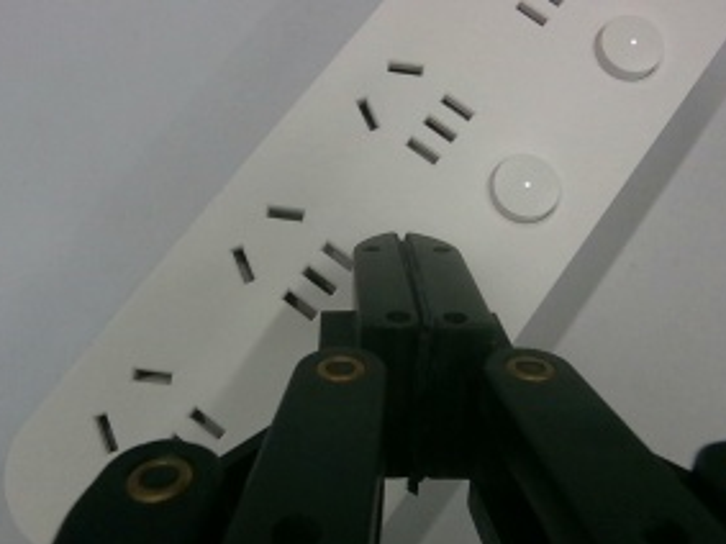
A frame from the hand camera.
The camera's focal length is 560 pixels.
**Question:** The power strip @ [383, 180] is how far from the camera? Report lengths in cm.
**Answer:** 12

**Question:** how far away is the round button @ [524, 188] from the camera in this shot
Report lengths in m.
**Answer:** 0.12

